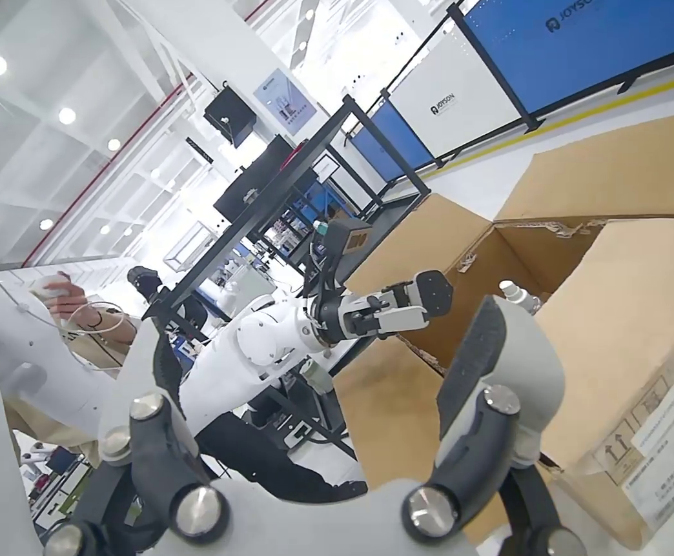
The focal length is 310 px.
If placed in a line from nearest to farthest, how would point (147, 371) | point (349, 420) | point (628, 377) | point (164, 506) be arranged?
point (164, 506)
point (147, 371)
point (628, 377)
point (349, 420)

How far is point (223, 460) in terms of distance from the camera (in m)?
0.91

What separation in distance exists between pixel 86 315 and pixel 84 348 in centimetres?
10.3

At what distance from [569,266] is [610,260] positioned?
0.519 ft

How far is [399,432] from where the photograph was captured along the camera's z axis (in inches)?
11.93

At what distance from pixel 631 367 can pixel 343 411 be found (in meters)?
0.29

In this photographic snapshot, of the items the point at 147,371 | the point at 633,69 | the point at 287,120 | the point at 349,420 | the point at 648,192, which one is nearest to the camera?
the point at 147,371

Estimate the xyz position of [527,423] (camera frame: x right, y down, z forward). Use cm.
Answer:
(4.8, 3.7, 7.7)

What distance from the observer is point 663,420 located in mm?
212

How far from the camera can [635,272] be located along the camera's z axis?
0.25 m

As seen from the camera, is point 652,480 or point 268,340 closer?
point 652,480

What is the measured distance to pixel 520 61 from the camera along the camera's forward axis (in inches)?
94.72

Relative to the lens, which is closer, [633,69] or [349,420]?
[349,420]

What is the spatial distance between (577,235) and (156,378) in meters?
0.43

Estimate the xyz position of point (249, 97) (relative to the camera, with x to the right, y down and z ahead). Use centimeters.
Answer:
(-102.0, -204.5, 358.2)

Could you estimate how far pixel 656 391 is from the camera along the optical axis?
203 millimetres

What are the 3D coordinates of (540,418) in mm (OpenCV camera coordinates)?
(51, 36, 77)

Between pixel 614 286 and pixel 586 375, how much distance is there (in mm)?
88

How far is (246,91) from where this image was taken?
3.57m

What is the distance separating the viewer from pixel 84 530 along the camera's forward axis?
0.195 feet

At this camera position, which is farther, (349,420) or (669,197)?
(349,420)

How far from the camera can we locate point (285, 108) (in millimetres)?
3624

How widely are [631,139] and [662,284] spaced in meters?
0.20
